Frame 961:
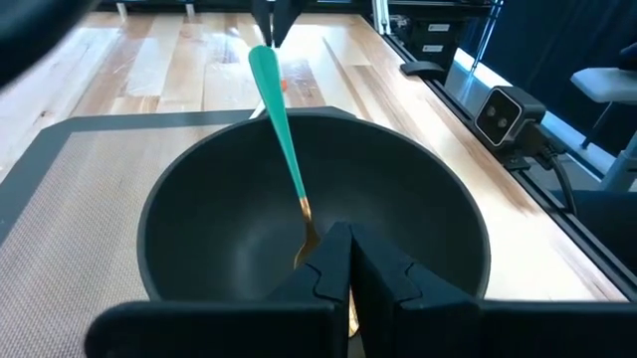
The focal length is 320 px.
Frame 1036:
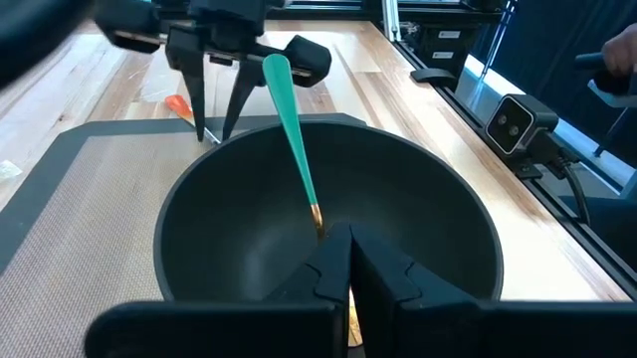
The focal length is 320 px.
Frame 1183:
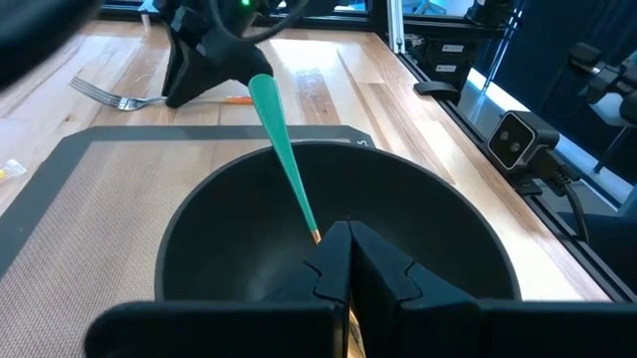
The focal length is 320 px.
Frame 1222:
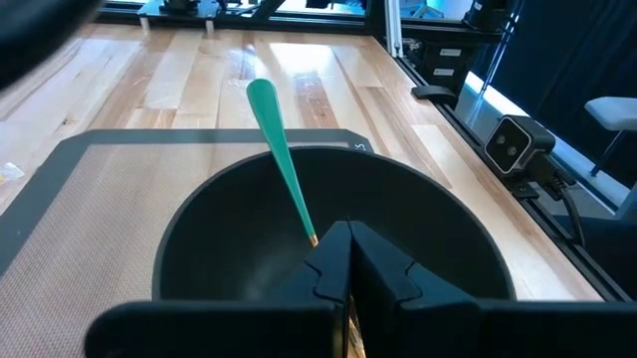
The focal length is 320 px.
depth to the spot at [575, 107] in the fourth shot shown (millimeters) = 1769
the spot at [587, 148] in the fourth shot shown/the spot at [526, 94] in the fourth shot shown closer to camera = spot at [587, 148] in the fourth shot shown
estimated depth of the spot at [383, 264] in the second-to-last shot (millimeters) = 73
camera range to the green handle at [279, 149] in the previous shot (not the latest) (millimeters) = 176
